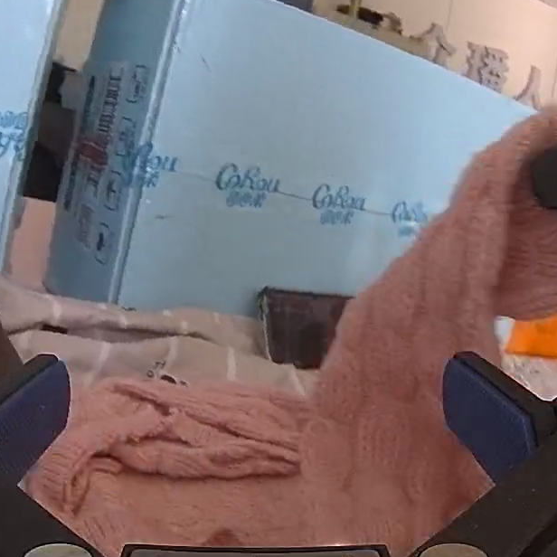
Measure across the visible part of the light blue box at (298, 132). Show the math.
Real size ≈ 21.1 cm
Edges: (269, 285), (321, 19)
Size in pixels = √((321 − 269)² + (285 − 19)²) = 271 px
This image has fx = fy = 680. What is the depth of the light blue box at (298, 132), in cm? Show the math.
Depth = focal length × real size ÷ size in pixels = 680 × 21.1 ÷ 271 = 52.9 cm
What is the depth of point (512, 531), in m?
0.06
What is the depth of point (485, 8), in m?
4.83
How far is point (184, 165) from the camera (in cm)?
47.3
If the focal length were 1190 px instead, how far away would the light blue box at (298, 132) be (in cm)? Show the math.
Depth = focal length × real size ÷ size in pixels = 1190 × 21.1 ÷ 271 = 92.7 cm
